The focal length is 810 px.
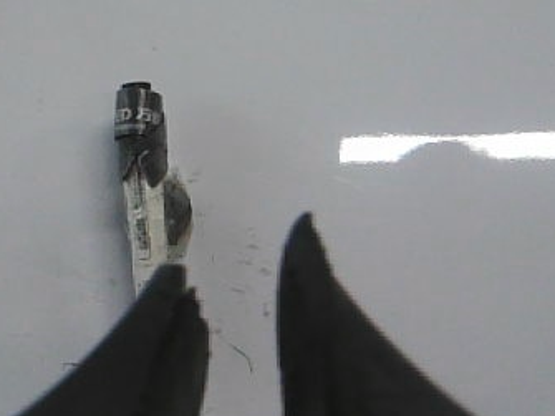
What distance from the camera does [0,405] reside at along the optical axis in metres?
0.36

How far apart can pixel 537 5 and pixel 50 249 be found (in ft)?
0.80

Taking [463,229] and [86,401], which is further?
[463,229]

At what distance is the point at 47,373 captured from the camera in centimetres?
36.0

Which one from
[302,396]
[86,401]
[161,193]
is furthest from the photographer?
[161,193]

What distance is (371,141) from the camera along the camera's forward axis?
0.36m

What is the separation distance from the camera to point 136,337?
100 millimetres

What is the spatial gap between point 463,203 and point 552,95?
6.2cm

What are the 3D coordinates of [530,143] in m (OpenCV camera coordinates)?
(0.111, -0.029, 0.361)

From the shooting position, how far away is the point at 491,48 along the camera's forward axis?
361mm

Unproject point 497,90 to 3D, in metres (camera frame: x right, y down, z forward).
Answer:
(0.097, -0.052, 0.361)

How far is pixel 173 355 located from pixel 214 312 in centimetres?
26.1

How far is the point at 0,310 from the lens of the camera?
0.36 m

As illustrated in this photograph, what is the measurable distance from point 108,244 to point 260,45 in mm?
112

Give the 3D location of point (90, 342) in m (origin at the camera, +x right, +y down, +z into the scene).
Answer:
(-0.082, 0.059, 0.361)

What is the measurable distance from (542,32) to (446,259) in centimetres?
10.9

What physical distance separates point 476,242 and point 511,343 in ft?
0.15

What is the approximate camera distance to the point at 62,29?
36.0 cm

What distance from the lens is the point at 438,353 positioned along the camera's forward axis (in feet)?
1.18

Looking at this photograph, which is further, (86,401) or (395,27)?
(395,27)

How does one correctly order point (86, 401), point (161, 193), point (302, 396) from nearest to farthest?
point (86, 401)
point (302, 396)
point (161, 193)

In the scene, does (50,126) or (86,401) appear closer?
(86,401)

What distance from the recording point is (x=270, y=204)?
36.0 centimetres
